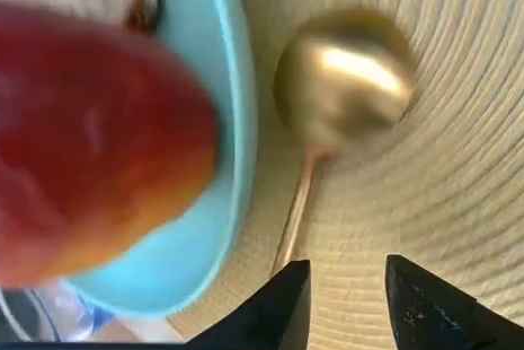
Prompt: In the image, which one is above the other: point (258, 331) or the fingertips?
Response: the fingertips

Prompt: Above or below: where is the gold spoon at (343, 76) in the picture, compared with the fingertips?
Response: above

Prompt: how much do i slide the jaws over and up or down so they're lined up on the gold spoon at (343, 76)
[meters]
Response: 0.001 meters to the left; 0.055 meters up

